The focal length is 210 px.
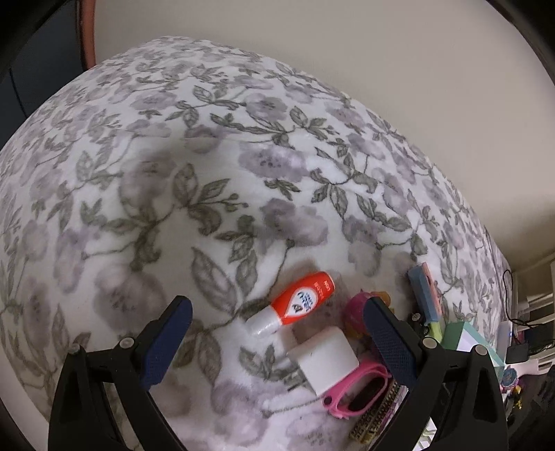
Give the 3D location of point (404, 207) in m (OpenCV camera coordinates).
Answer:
(0.170, -0.042, 0.245)

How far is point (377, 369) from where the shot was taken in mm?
144

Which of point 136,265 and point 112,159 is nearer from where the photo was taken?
point 136,265

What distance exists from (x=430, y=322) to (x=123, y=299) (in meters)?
0.30

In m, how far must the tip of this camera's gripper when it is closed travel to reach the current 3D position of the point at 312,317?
0.06

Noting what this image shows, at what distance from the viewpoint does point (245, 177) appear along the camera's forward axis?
0.677 ft

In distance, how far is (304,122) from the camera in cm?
26.6

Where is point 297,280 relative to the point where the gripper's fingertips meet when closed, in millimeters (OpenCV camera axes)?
(16, -2, 35)

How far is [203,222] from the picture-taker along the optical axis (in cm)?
17.8

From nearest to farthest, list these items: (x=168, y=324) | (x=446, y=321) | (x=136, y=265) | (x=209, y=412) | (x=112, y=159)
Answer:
(x=168, y=324) → (x=209, y=412) → (x=136, y=265) → (x=112, y=159) → (x=446, y=321)

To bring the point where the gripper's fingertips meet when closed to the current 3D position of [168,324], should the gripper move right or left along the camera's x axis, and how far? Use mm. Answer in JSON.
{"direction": "left", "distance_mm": 48}

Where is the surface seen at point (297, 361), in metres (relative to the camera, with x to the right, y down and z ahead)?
(0.014, 0.087, 0.133)

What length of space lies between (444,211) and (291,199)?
0.29 meters

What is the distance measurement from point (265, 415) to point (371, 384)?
0.330 ft

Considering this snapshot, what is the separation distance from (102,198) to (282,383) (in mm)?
240

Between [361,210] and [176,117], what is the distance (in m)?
0.26

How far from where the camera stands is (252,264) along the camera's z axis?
176 mm

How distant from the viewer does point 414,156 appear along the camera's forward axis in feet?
1.05

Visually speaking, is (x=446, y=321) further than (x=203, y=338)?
Yes

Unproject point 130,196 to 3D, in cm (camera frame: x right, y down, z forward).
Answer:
(-14.1, -4.1, 16.8)

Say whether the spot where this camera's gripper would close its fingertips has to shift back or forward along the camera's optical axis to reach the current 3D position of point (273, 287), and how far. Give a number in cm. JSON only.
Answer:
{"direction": "forward", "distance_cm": 4.3}

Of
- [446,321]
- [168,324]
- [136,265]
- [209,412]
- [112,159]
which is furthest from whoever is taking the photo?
[446,321]

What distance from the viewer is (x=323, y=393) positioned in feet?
0.48

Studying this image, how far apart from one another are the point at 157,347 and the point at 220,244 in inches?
4.49

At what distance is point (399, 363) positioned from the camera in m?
0.07

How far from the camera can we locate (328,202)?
0.22 meters

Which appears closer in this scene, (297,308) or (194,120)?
(297,308)
